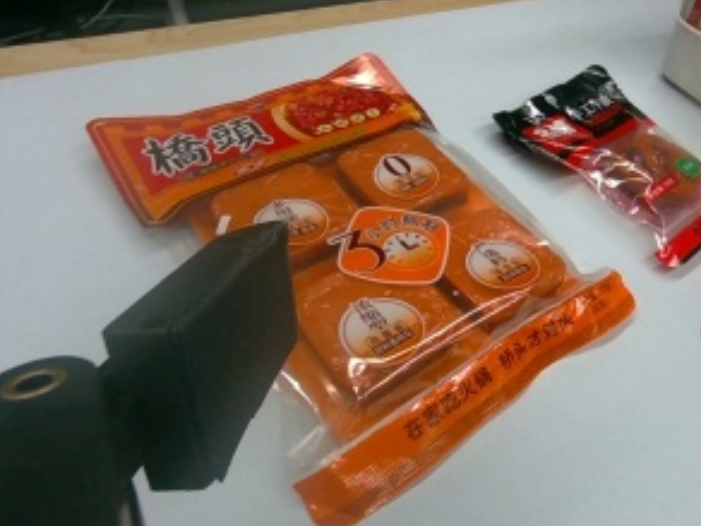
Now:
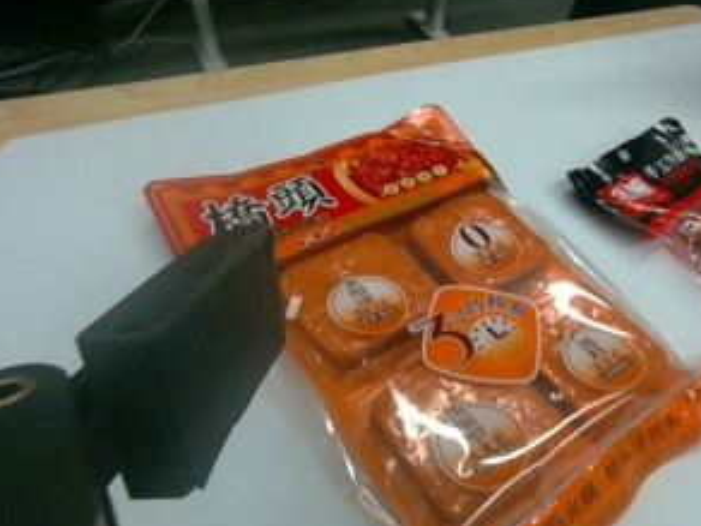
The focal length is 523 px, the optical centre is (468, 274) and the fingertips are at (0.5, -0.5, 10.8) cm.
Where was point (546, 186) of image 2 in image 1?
[477, 127]
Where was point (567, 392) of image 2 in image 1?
[467, 292]
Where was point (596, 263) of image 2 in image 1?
[515, 193]
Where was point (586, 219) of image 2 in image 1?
[511, 157]
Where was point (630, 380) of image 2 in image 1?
[525, 282]
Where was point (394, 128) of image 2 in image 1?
[333, 76]
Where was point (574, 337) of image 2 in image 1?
[480, 248]
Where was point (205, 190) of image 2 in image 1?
[147, 129]
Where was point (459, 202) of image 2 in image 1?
[387, 139]
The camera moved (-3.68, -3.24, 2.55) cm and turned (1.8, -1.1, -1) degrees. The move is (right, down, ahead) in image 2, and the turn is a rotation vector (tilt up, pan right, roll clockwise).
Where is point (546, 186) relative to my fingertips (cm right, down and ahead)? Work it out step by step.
In image 1: (477, 127)
Lens distortion: small
Corrected for the turn = (477, 127) rotated by (-1.8, 1.1, 1) degrees = (489, 145)
Disparity in x = 489 - 546 = -57 px
Pixels from centre = 489 - 468 = 21 px
Depth = (focal length * move right - pixels from centre * move ahead) / disparity = (523 * (-3.68) - 21 * 2.55) / (-57) = (-1924.64 - 53.55) / (-57) = -1978.19 / (-57) = 34.7 cm
Right of the camera = (x - centre x) * depth / focal length = (546 - 468) * 34.7 / 523 = 5.2 cm
Down from the camera = (y - centre y) * depth / focal length = (186 - 274) * 34.7 / 523 = -5.8 cm
From the fingertips = (right, down, depth) - fingertips = (5.2, -5.8, 34.7) - (0.5, -0.5, 10.8) = (4.7, -5.3, 23.9) cm
Between the fingers? no
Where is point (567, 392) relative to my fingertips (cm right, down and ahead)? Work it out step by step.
In image 1: (467, 292)
Lens distortion: small
Corrected for the turn = (467, 292) rotated by (-1.8, 1.1, 1) degrees = (477, 309)
Disparity in x = 477 - 567 = -90 px
Pixels from centre = 477 - 468 = 9 px
Depth = (focal length * move right - pixels from centre * move ahead) / disparity = (523 * (-3.68) - 9 * 2.55) / (-90) = (-1924.64 - 22.95) / (-90) = -1947.59 / (-90) = 21.6 cm
Right of the camera = (x - centre x) * depth / focal length = (567 - 468) * 21.6 / 523 = 4.1 cm
Down from the camera = (y - centre y) * depth / focal length = (392 - 274) * 21.6 / 523 = 4.9 cm
From the fingertips = (right, down, depth) - fingertips = (4.1, 4.9, 21.6) - (0.5, -0.5, 10.8) = (3.6, 5.4, 10.8) cm
Between the fingers? no
